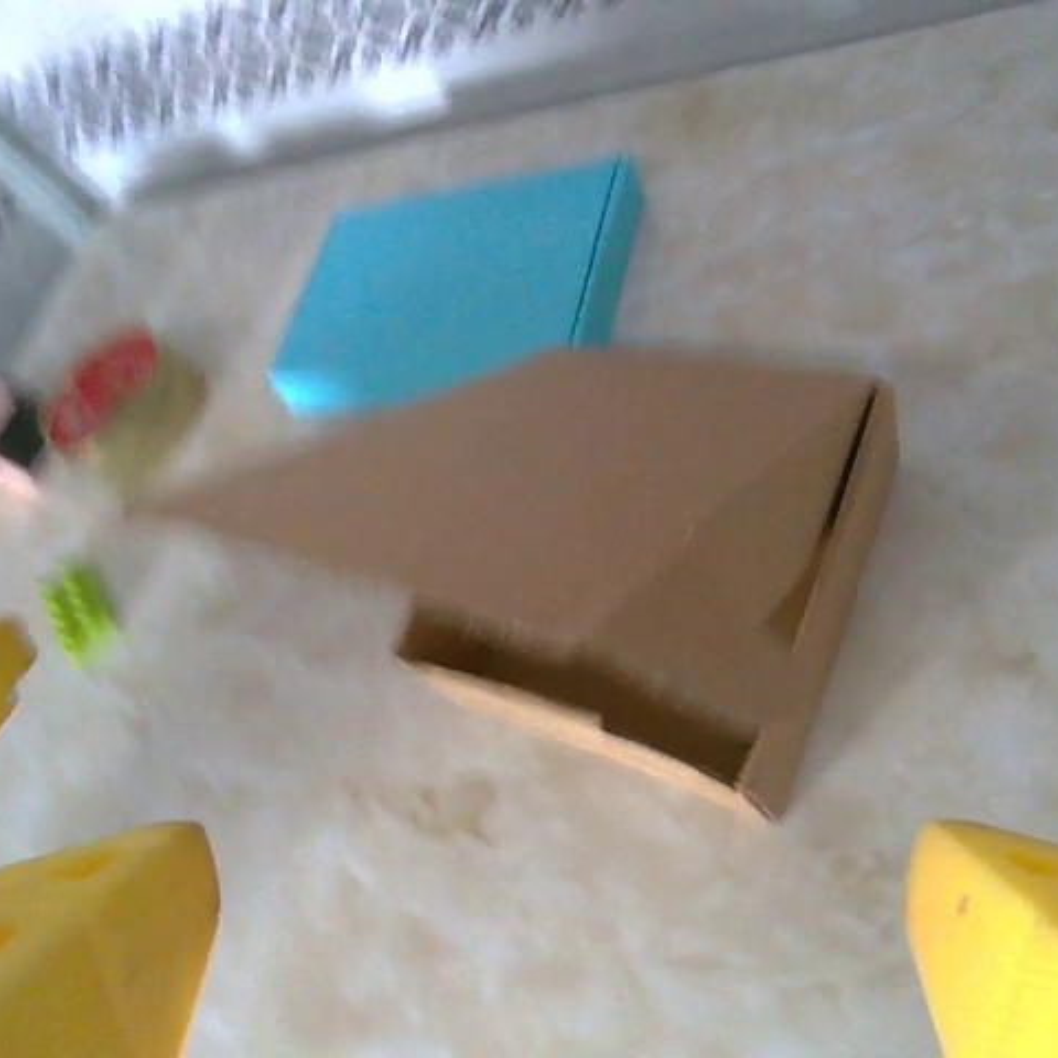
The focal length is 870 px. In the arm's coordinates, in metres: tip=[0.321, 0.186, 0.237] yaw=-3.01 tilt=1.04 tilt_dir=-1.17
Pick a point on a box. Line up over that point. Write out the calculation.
Box: at (627, 552)
Spot straight below the gripper: (862, 980)
Error right in the picture ~ -0.018 m
Error up in the picture ~ 0.083 m
Picture right, in the arm's axes = (cos(yaw), sin(yaw)) = (cos(-3.01), sin(-3.01)) = (-0.991, -0.131)
Picture up, in the arm's axes = (-sin(yaw), cos(yaw)) = (0.131, -0.991)
Move = error right * picture right + error up * picture up = -0.018 * (-0.991, -0.131) + 0.083 * (0.131, -0.991) = (0.029, -0.080) m
Goal = tip + move = (0.321, 0.186) + (0.029, -0.080) = (0.350, 0.106) m
Distance to move = sqrt(0.029**2 + (-0.080)**2) = 0.085 m
Lined up already (within 0.02 m)? 0.085 >= 0.02, so no
